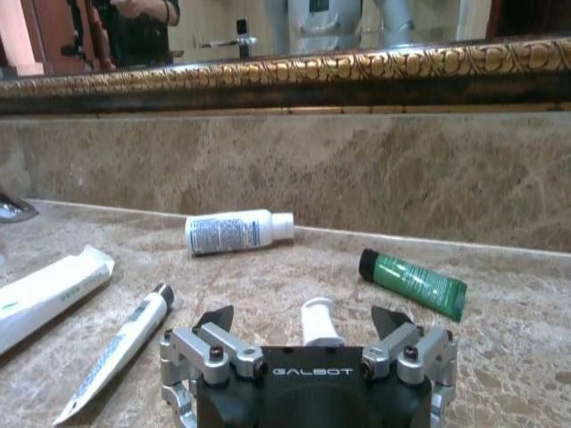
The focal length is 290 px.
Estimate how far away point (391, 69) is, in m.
0.33
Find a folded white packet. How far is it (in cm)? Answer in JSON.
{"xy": [50, 289], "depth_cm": 28.5}
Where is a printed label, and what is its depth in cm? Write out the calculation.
Pixel: (235, 232)
Edges: (191, 237), (258, 234)
Apparent size = √((258 − 191)² + (237 − 234)²) = 67 px
Actual size ≈ 8.5 cm
Depth = focal length × actual size ÷ apparent size = 290 × 8.5 ÷ 67 = 36.8 cm
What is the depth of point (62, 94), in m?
0.49
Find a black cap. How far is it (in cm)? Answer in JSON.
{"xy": [368, 265], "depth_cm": 30.9}
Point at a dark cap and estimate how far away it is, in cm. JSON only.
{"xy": [165, 292], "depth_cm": 28.6}
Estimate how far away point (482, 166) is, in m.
0.34
